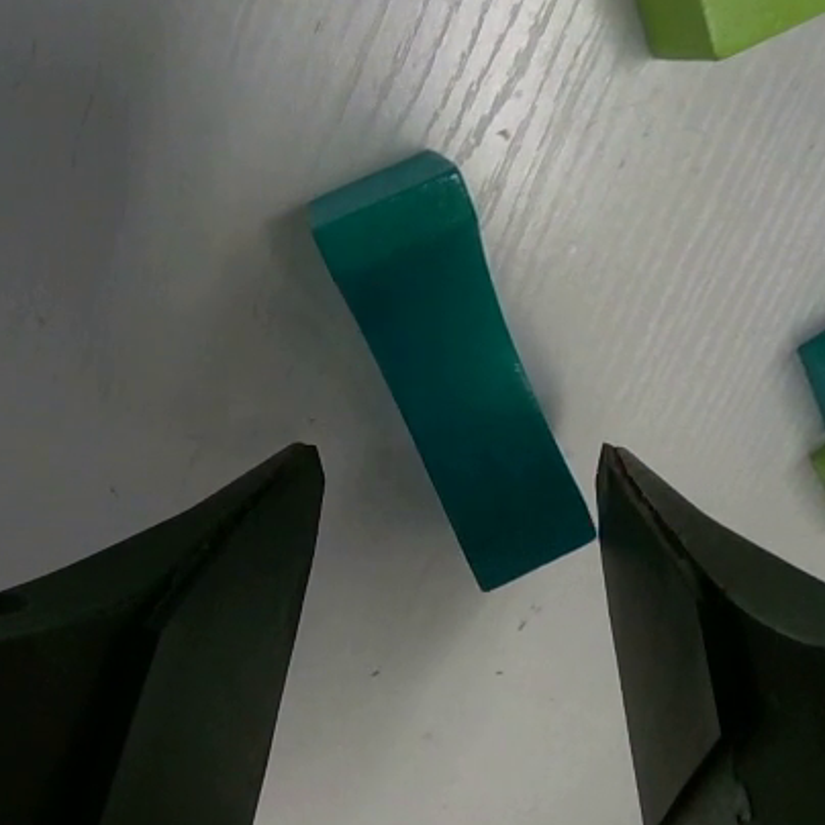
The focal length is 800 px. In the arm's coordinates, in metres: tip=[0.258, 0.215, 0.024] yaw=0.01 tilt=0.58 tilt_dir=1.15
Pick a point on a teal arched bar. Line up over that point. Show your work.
Teal arched bar: at (440, 344)
Where the gripper would land: (456, 464)
Error right in the picture ~ -0.004 m
Error up in the picture ~ 0.025 m
Picture right, in the arm's axes = (cos(yaw), sin(yaw)) = (cos(0.01), sin(0.01)) = (1.000, 0.010)
Picture up, in the arm's axes = (-sin(yaw), cos(yaw)) = (-0.010, 1.000)
Move = error right * picture right + error up * picture up = -0.004 * (1.000, 0.010) + 0.025 * (-0.010, 1.000) = (-0.004, 0.025) m
Target = tip + move = (0.258, 0.215) + (-0.004, 0.025) = (0.254, 0.240) m
Distance to move = sqrt((-0.004)**2 + 0.025**2) = 0.025 m
Lined up before moving (within 0.02 m)? 0.025 >= 0.02, so no
